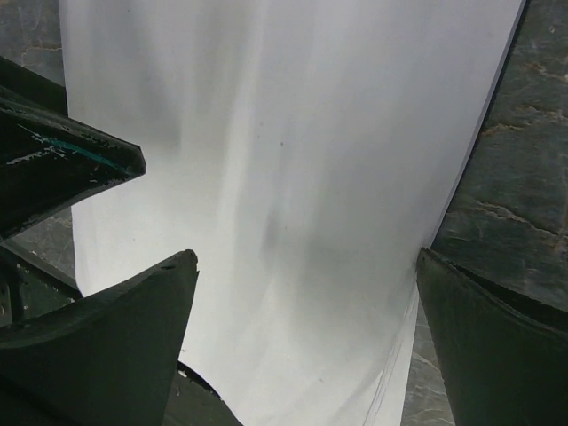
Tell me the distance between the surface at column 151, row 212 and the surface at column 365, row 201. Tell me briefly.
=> Estimated: 0.133 m.
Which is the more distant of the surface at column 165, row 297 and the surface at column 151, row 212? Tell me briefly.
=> the surface at column 151, row 212
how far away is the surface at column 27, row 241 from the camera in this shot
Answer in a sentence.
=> The depth is 0.321 m.
